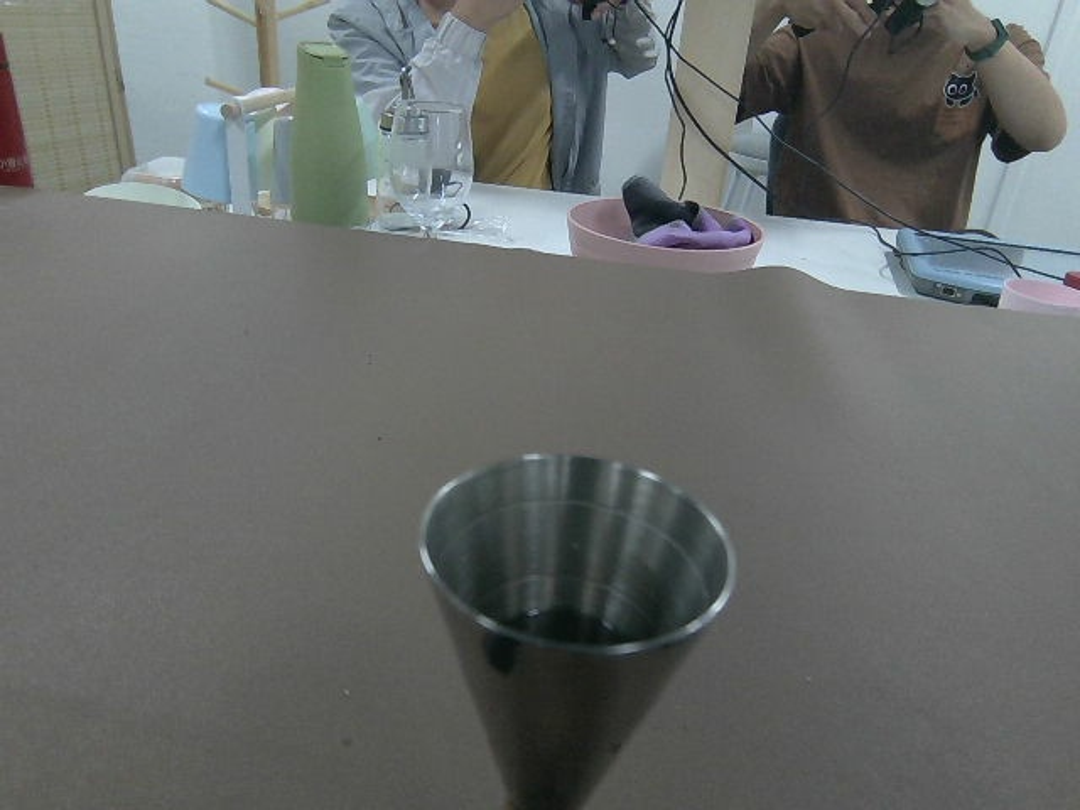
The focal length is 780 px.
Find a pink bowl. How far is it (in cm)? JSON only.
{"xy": [610, 245], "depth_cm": 70.9}
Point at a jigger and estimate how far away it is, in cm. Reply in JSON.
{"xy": [579, 572], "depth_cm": 14.1}
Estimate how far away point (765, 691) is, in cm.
24.7
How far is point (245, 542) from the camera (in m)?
0.292
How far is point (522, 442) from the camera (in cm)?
37.1
